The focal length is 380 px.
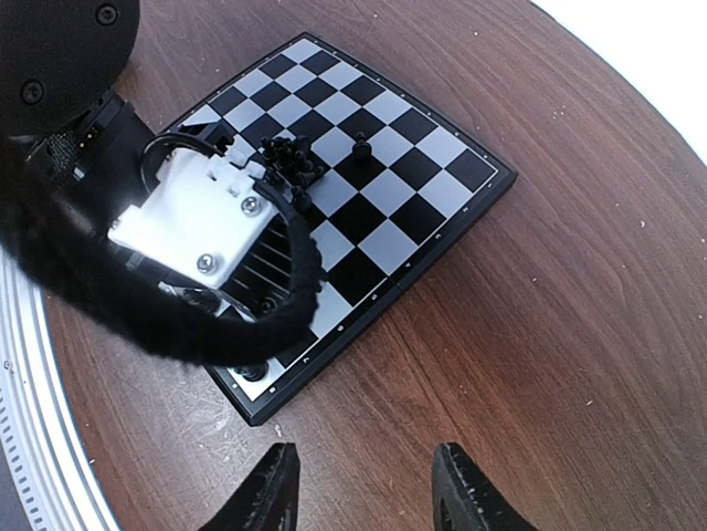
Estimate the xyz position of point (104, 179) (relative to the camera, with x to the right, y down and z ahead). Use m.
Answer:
(-0.108, -0.035, 0.131)

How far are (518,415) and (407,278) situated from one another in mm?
130

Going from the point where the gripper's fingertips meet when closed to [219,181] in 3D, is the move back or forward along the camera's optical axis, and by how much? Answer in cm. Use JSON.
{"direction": "forward", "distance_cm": 3.9}

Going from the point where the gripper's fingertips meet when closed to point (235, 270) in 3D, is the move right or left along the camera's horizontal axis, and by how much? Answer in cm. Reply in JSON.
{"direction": "left", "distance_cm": 4.3}

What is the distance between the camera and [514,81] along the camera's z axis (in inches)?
13.41

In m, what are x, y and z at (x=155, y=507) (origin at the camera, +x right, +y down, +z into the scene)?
(-0.164, 0.196, 0.226)

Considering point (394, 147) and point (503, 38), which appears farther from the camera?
point (503, 38)

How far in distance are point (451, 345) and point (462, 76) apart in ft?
0.88

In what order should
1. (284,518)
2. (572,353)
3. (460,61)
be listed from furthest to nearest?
(460,61)
(572,353)
(284,518)

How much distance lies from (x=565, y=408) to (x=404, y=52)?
0.37 meters

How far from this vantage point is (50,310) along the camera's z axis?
0.29 metres

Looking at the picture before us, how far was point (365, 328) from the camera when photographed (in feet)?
0.84

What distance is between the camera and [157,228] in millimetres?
130

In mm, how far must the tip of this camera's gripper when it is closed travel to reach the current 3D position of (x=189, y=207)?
106

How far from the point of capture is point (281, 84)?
33.4cm

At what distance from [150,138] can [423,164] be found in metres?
0.21

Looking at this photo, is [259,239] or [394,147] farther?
[394,147]

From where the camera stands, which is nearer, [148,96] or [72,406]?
[72,406]

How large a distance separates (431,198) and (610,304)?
17.3cm

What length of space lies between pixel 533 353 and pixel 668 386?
0.459ft

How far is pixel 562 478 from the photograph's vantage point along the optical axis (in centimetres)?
21.7

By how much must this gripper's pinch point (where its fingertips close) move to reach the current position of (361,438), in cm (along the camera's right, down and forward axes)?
(0.0, 6.7, 14.9)

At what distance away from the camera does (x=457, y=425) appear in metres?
0.24

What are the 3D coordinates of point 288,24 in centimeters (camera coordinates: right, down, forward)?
(-8.7, -29.3, 39.5)

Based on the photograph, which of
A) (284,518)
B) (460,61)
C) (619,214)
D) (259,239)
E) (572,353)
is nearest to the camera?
(284,518)

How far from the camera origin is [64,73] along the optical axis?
0.06 metres

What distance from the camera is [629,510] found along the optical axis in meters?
0.20
